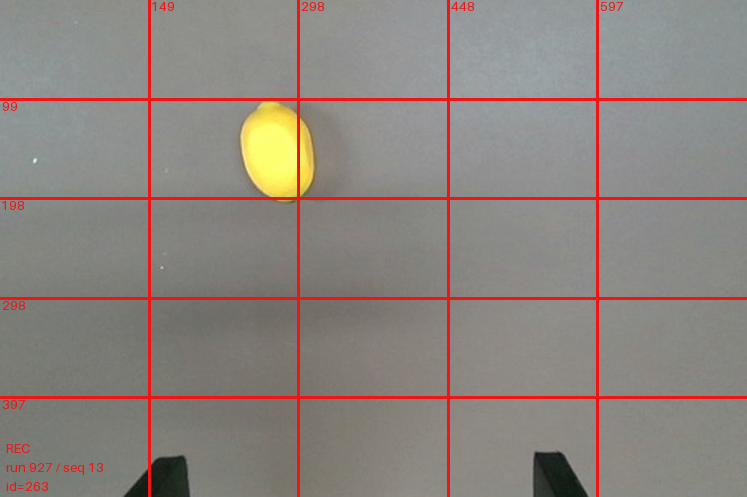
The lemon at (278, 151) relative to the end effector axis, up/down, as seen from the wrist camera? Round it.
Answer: Up: 4 in.
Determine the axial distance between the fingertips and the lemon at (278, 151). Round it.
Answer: About 14 in.
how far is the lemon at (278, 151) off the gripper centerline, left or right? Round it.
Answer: Left: 4 in.
